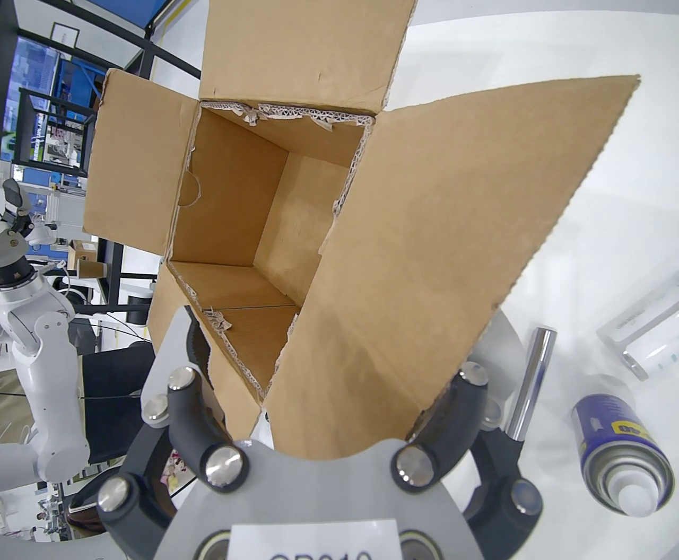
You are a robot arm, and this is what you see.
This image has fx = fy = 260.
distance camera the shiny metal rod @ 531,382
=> 220 mm.
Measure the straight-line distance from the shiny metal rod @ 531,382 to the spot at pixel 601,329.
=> 72 mm.
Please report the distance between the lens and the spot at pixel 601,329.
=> 192 mm.
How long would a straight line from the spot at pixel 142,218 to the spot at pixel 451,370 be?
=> 445 mm.
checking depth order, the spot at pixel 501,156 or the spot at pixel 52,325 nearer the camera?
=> The spot at pixel 501,156.
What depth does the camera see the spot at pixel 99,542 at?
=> 368 mm.
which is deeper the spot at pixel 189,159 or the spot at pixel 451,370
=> The spot at pixel 189,159.
